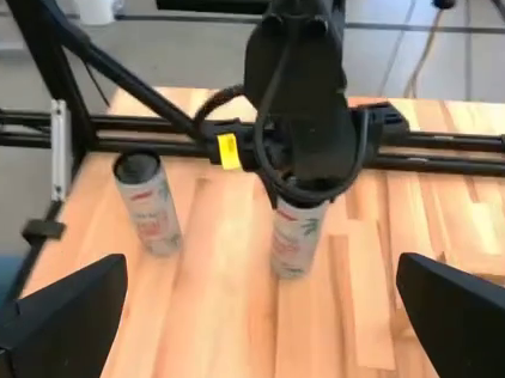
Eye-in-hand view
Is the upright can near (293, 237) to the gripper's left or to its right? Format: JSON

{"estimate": "right"}

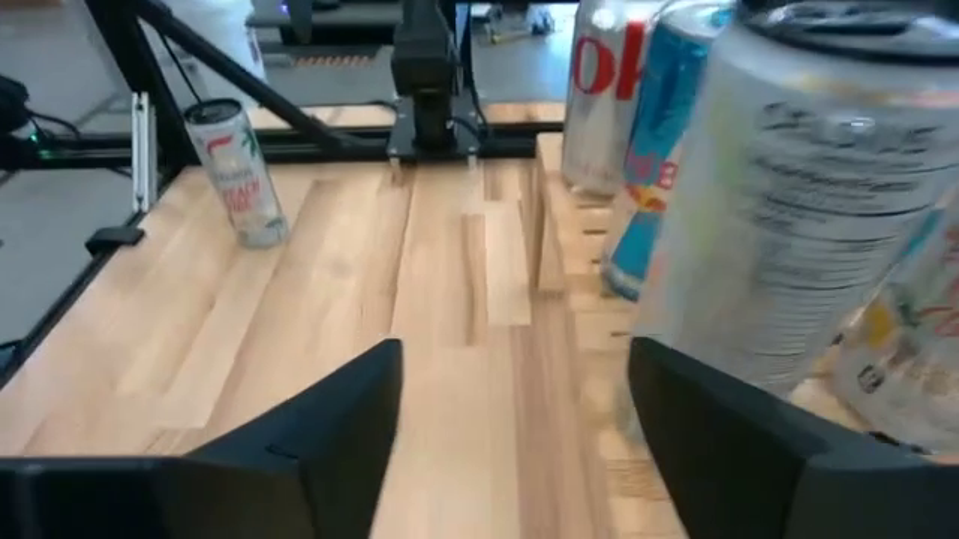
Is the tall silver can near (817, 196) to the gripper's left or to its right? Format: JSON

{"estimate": "right"}

